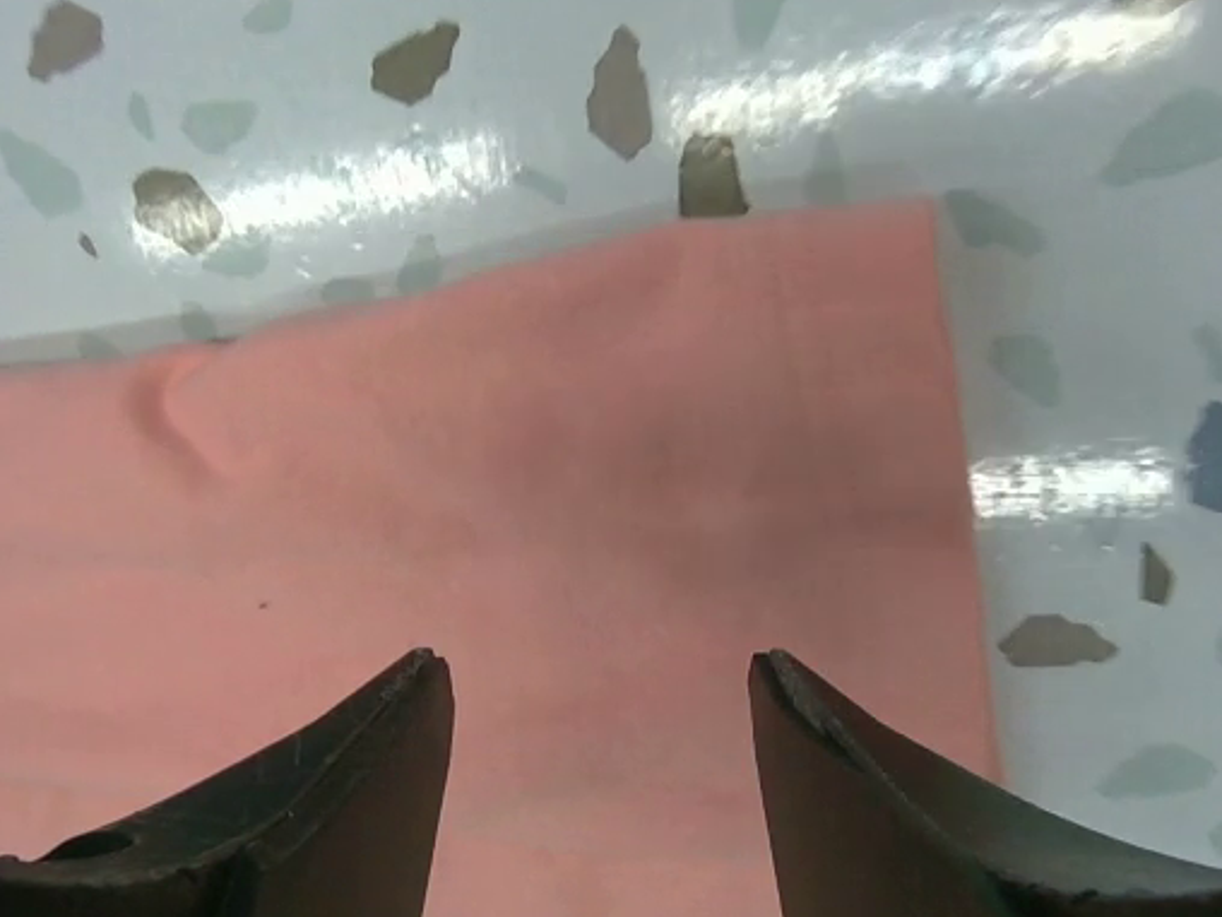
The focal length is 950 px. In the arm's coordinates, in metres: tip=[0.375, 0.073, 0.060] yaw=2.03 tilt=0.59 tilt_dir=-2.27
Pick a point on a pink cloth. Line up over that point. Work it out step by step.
Pink cloth: at (604, 470)
Spot straight below the gripper: (667, 557)
Gap right in the image ≈ -0.013 m
Gap up in the image ≈ 0.018 m
Image right, in the arm's axes = (cos(yaw), sin(yaw)) = (cos(2.03), sin(2.03)) = (-0.443, 0.896)
Image up, in the arm's axes = (-sin(yaw), cos(yaw)) = (-0.896, -0.443)
Move = gap right * image right + gap up * image up = -0.013 * (-0.443, 0.896) + 0.018 * (-0.896, -0.443) = (-0.010, -0.020) m
New position = tip + move = (0.375, 0.073) + (-0.010, -0.020) = (0.365, 0.053) m
Length of the move = sqrt((-0.010)^2 + (-0.020)^2) = 0.022 m
Lined up to begin with (within 0.02 m)? 0.022 >= 0.02, so no
